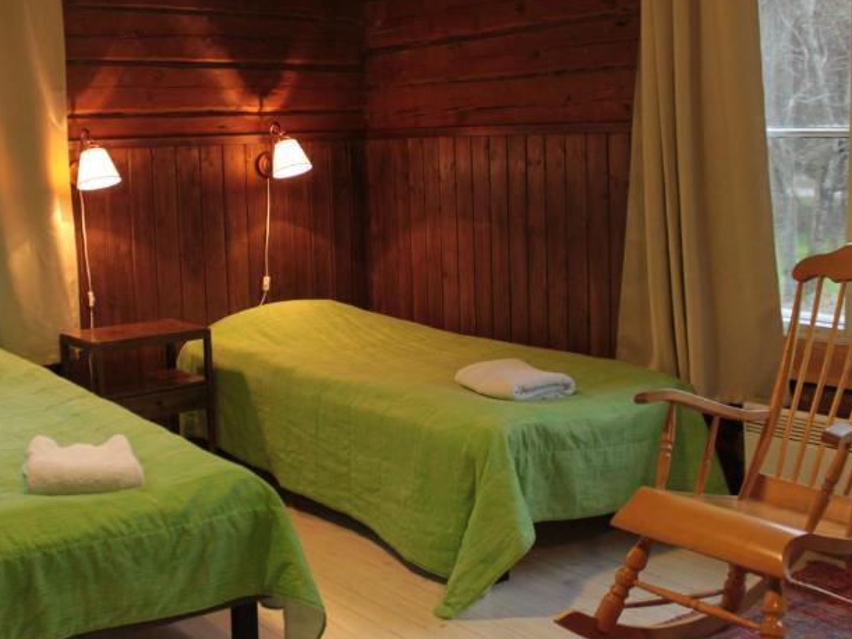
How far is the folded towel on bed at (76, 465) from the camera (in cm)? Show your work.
Opposite edges: (22, 467), (141, 465)
Physical size ≈ 29.1 cm
Size in the image = sqrt((141 - 22)^2 + (467 - 465)^2) = 119 px
Focal length ≈ 1260 px
Depth = focal length * physical size / size in the image = 1260 * 29.1 / 119 = 308.1 cm
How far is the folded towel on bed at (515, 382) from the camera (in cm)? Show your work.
Opposite edges: (454, 379), (574, 379)
Physical size ≈ 37.8 cm
Size in the image = 574 - 454 = 120 px
Depth = focal length * physical size / size in the image = 1260 * 37.8 / 120 = 396.9 cm
